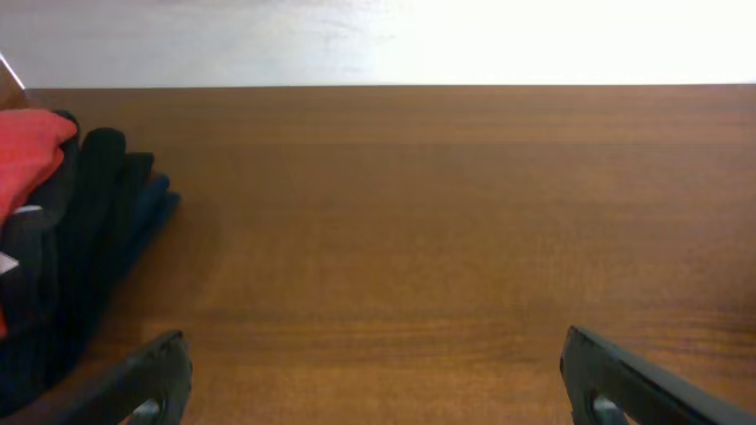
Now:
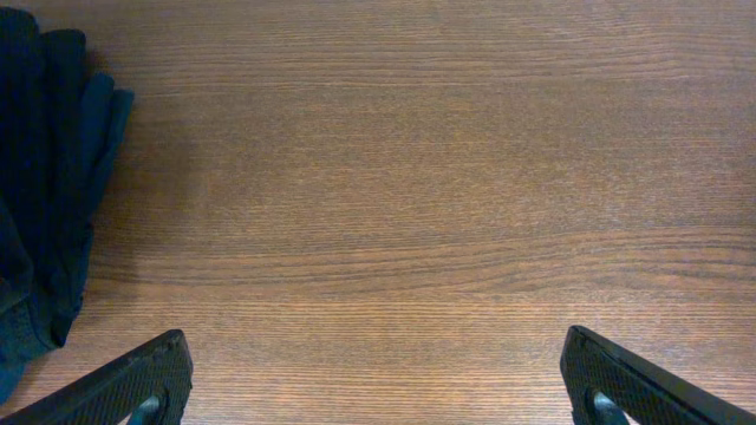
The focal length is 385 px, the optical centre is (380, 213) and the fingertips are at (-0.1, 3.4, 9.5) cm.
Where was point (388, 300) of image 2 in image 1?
[388, 368]
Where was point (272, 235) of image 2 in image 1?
[279, 307]
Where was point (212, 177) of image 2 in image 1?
[232, 260]
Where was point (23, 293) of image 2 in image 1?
[39, 322]
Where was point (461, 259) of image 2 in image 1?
[457, 331]
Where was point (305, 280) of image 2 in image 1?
[306, 347]
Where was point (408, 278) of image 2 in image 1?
[407, 347]
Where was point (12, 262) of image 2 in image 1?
[47, 288]
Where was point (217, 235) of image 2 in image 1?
[228, 305]
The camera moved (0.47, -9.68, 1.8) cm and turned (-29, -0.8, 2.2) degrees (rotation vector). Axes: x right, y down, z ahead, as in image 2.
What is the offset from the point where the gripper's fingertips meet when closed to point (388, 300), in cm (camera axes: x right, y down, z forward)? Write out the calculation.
Same point in image 1: (388, 368)
Lens distortion: small
Corrected for the turn = (388, 368) rotated by (29, 0.8, -2.2) degrees = (395, 165)
Disparity in y = 165 - 300 = -135 px
Pixels from centre = 165 - 213 = -48 px
Depth = (focal length · move down - pixels from centre · move ahead) / disparity = (385 · (-9.68) - (-48) · 1.8) / (-135) = (-3726.8 - (-86.4)) / (-135) = -3640.4 / (-135) = 27.0 cm
Right of the camera = (x - centre x) · depth / focal length = (388 - 380) · 27.0 / 385 = 0.6 cm
Down from the camera = (y - centre y) · depth / focal length = (300 - 213) · 27.0 / 385 = 6.1 cm
Offset = (right, down, depth) - fingertips = (0.6, 6.1, 27.0) - (-0.1, 3.4, 9.5) = (0.7, 2.7, 17.5) cm
Between the fingers? no
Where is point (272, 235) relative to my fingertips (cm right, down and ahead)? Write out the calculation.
Same point in image 1: (279, 307)
Lens distortion: small
Corrected for the turn = (279, 307) rotated by (29, 0.8, -2.2) degrees = (284, 112)
Disparity in y = 112 - 235 = -123 px
Pixels from centre = 112 - 213 = -101 px
Depth = (focal length · move down - pixels from centre · move ahead) / disparity = (385 · (-9.68) - (-101) · 1.8) / (-123) = (-3726.8 - (-181.8)) / (-123) = -3545 / (-123) = 28.8 cm
Right of the camera = (x - centre x) · depth / focal length = (272 - 380) · 28.8 / 385 = -8.1 cm
Down from the camera = (y - centre y) · depth / focal length = (235 - 213) · 28.8 / 385 = 1.6 cm
Offset = (right, down, depth) - fingertips = (-8.1, 1.6, 28.8) - (-0.1, 3.4, 9.5) = (-8.0, -1.8, 19.3) cm
Between the fingers? no
